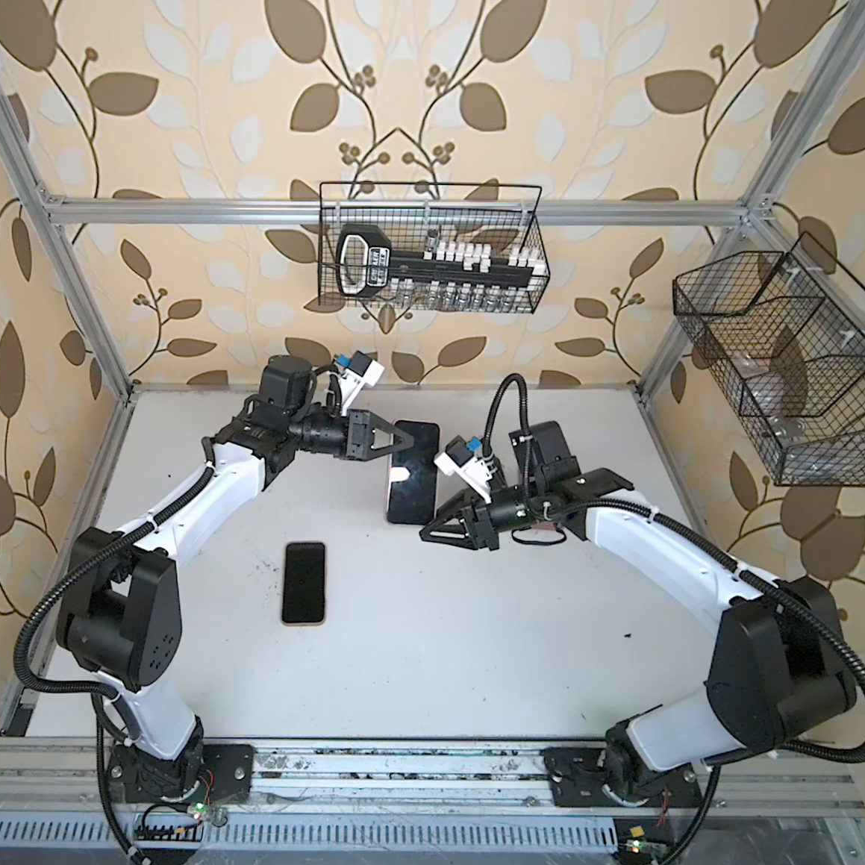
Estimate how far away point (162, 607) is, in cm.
47.3
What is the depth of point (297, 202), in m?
0.94
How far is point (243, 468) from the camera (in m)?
0.60
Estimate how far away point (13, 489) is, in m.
0.89
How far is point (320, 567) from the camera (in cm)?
94.2
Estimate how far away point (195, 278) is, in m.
1.05
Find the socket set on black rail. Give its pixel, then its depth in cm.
(474, 276), 85.2 cm
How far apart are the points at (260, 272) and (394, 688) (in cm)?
76.3
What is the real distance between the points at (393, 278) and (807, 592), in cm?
64.7
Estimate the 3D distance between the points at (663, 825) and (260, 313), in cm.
104.1
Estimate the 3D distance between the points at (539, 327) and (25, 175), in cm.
96.4
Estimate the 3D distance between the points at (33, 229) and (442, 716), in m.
1.03
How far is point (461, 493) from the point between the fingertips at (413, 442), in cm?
10.1
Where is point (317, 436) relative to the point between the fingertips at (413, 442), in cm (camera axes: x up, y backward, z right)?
0.7, 4.6, -12.9
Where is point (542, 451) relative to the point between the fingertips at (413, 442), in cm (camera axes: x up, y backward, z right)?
-1.2, 7.6, 15.3
